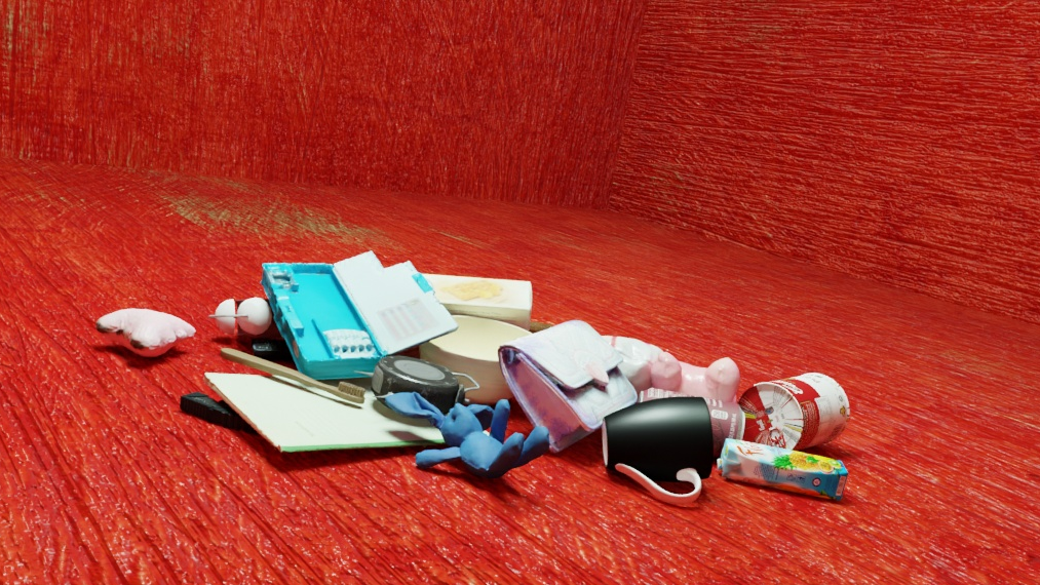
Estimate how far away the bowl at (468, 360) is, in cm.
110.6
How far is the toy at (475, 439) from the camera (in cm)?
89.5
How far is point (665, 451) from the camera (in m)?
0.888
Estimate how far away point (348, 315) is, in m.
1.073
